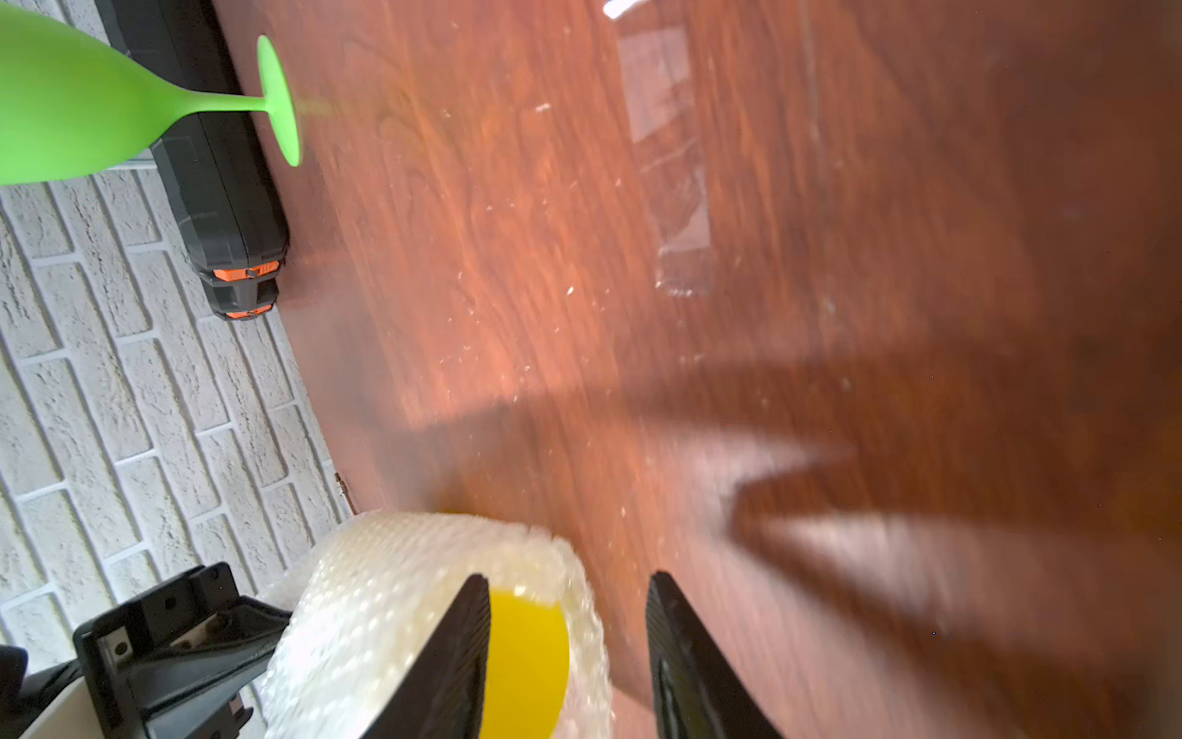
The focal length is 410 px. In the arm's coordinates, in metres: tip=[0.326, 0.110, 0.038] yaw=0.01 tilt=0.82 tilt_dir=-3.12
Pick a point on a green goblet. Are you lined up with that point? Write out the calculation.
Green goblet: pixel (88, 109)
Going straight down, the gripper lands at: (653, 528)
Gap right in the image: about -0.323 m
Gap up in the image: about 0.100 m
Image right, in the arm's axes = (cos(yaw), sin(yaw)) = (cos(0.01), sin(0.01)) = (1.000, 0.010)
Image up, in the arm's axes = (-sin(yaw), cos(yaw)) = (-0.010, 1.000)
Move = gap right * image right + gap up * image up = -0.323 * (1.000, 0.010) + 0.100 * (-0.010, 1.000) = (-0.324, 0.097) m
Goal = tip + move = (0.326, 0.110) + (-0.324, 0.097) = (0.002, 0.207) m
Distance to move = sqrt((-0.324)^2 + 0.097^2) = 0.338 m
Lined up (within 0.02 m)? 0.338 >= 0.02, so no
